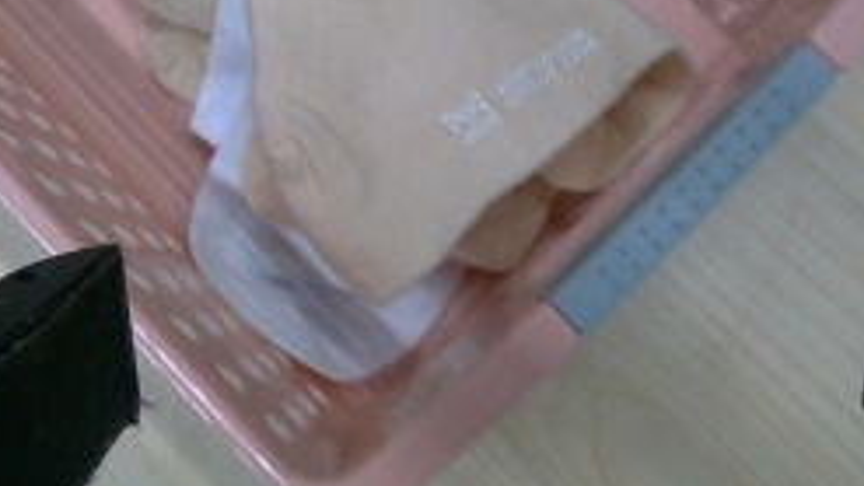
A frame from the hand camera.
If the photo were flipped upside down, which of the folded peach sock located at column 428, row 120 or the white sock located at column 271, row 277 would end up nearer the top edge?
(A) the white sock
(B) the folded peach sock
(A)
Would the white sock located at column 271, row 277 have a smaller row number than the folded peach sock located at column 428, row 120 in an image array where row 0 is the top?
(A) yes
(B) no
(B)
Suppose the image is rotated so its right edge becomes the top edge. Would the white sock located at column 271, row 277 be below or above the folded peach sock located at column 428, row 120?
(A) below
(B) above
(A)
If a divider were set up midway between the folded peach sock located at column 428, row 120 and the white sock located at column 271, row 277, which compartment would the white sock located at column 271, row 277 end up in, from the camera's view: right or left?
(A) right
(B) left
(B)
